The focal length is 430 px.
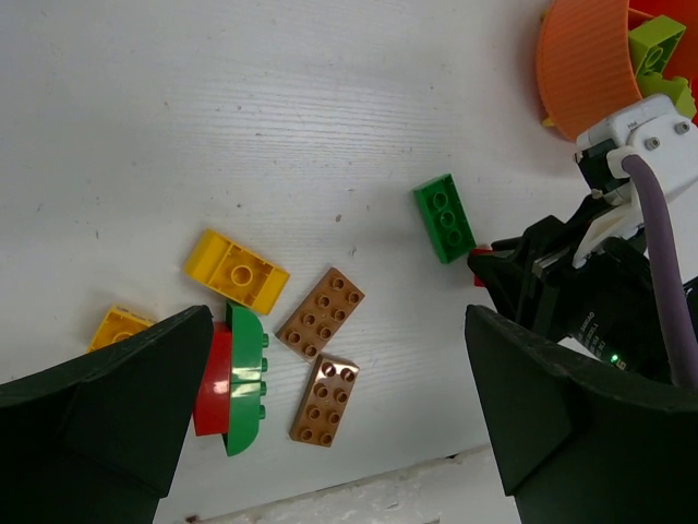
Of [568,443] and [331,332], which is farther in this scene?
[331,332]

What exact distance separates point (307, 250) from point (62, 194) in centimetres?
15.0

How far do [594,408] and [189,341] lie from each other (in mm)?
110

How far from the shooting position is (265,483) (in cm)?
30.7

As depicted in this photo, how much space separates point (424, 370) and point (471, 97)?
8.86 inches

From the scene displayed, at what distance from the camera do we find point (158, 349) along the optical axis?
111 mm

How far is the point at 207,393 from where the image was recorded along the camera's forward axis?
253mm

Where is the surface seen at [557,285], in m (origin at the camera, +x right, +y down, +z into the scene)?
(0.111, 0.009, 0.230)

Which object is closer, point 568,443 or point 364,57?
point 568,443

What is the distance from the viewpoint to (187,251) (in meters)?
0.271

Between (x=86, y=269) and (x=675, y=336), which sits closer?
(x=675, y=336)

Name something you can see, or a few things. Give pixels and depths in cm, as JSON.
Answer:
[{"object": "brown brick", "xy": [320, 313], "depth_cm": 30.1}, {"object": "orange-red bowl", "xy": [584, 66], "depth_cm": 30.4}, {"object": "orange-yellow brick", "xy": [118, 325], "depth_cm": 24.1}, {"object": "lime brick", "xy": [654, 44], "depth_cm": 26.7}, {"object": "yellow brick", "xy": [236, 272], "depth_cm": 26.7}]

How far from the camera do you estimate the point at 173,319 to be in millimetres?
129

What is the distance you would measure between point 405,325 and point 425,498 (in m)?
0.154

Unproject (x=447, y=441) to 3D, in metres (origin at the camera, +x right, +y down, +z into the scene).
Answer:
(0.083, 0.150, 0.369)

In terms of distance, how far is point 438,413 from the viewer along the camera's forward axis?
362 mm

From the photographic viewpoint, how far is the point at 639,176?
0.579ft

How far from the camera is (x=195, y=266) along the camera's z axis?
0.257 meters
